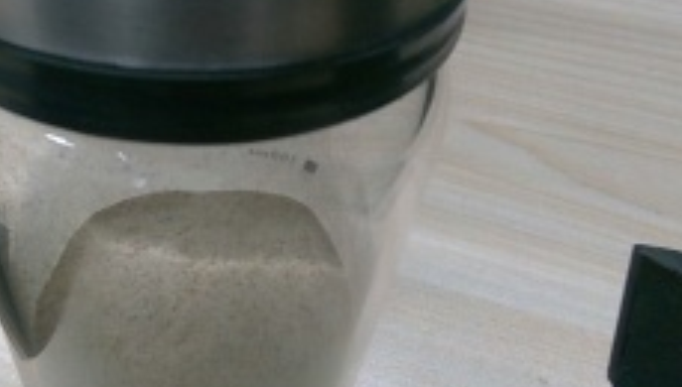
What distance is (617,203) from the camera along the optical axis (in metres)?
0.201

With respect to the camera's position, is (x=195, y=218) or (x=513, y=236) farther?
(x=513, y=236)

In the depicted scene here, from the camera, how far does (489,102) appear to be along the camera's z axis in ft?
0.746

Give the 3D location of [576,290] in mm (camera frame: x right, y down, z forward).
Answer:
(59, 25, 175)

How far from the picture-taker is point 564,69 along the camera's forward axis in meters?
0.248

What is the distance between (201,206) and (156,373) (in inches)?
1.10

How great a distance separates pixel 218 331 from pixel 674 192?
17.6 centimetres

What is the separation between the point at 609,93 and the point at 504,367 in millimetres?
126

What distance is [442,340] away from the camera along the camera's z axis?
15.7 cm

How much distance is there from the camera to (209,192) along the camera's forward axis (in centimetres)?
6.1

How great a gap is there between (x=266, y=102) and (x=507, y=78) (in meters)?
0.198

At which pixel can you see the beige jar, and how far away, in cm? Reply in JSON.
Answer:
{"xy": [186, 352], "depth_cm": 7.5}

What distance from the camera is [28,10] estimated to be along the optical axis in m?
0.047

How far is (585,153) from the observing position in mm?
216

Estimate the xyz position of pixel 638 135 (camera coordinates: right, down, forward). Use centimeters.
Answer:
(9.5, -1.9, 22.7)

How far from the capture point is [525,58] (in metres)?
0.250

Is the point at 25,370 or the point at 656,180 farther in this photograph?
the point at 656,180
